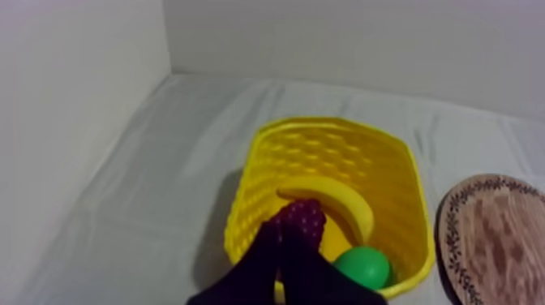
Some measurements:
Query: Looking at this photo, is the point at [146, 110] or the point at [479, 185] farther from where the picture was taken?
Result: the point at [146, 110]
Query: What's the distance from my viewpoint to the point at [329, 67]?
Result: 24.8 in
Query: Please tell me the depth of the point at [11, 143] as seen from the camera.
Result: 11.4 in
Query: What's the depth to the point at [514, 162]?
Result: 18.1 in
Query: I want to know how far the point at [458, 54] is from the point at [135, 161].
Result: 25.7 in
Query: distance from camera to the point at [458, 54]?
Result: 21.3 in
